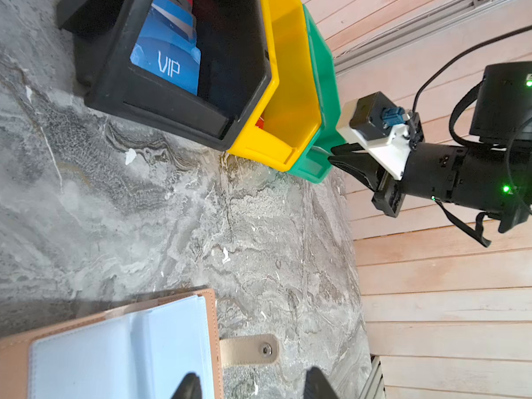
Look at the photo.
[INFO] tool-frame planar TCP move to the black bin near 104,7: Left 7.5 cm, up 11.0 cm.
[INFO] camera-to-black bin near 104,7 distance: 15.5 cm.
